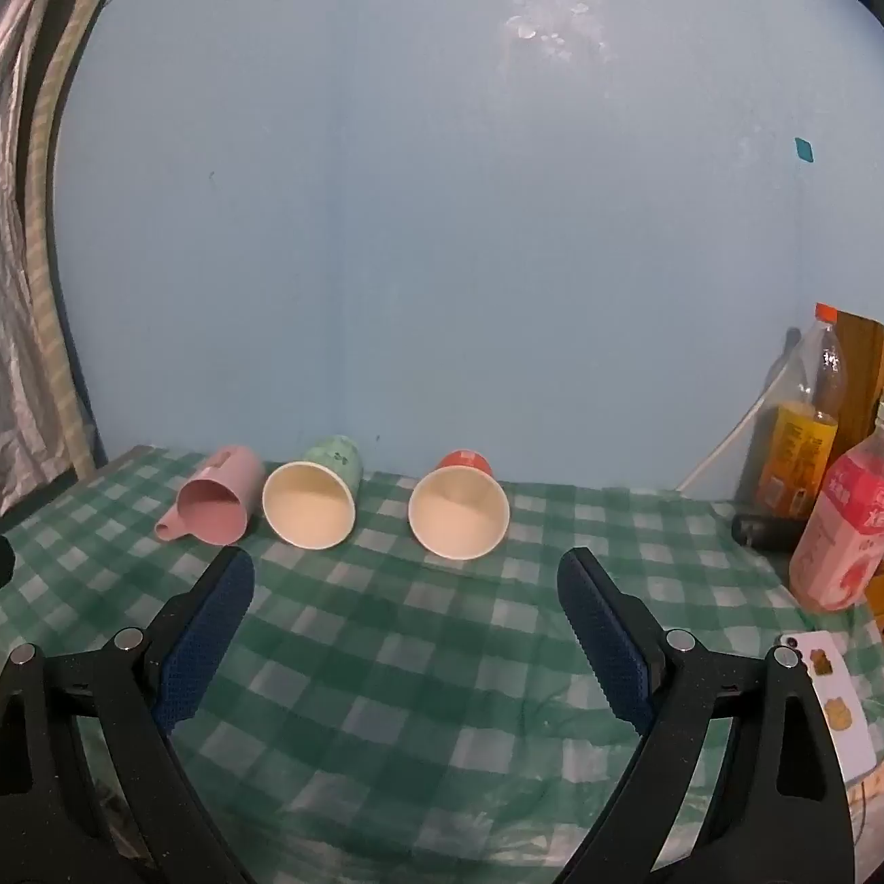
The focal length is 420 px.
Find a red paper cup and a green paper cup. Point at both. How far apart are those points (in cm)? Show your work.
Red paper cup: pixel (460, 506), depth ≈ 37.7 cm
Green paper cup: pixel (310, 494), depth ≈ 39.9 cm
Difference in the image plane ≈ 14.2 cm
Depth difference = 39.9 − 37.7 = 2.2 cm
Straight-line distance = √(difference in the image plane² + depth difference²) = √(14.2² + 2.2²) = 14.4 cm
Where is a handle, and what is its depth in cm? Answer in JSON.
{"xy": [170, 525], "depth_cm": 36.7}
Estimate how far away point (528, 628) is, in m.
0.287
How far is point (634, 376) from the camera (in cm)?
41.1
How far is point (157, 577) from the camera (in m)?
0.319
